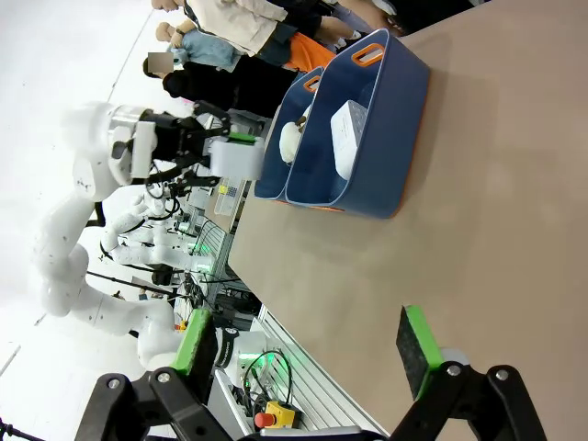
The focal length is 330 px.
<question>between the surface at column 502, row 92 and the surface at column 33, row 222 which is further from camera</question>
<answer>the surface at column 33, row 222</answer>
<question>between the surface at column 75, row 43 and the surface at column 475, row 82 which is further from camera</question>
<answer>the surface at column 75, row 43</answer>
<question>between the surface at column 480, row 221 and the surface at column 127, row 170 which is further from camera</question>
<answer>the surface at column 127, row 170</answer>
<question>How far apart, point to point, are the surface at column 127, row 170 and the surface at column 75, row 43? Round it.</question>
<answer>5.98 metres</answer>
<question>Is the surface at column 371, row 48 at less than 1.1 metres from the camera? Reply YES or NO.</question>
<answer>YES</answer>
